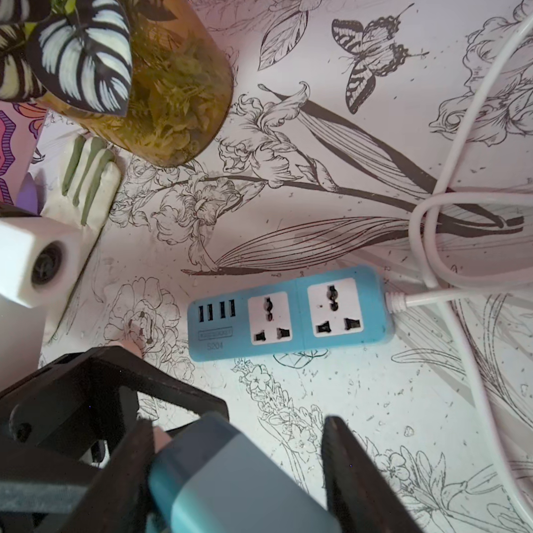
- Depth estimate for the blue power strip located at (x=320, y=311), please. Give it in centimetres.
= 23.2
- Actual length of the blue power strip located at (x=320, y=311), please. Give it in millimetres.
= 157
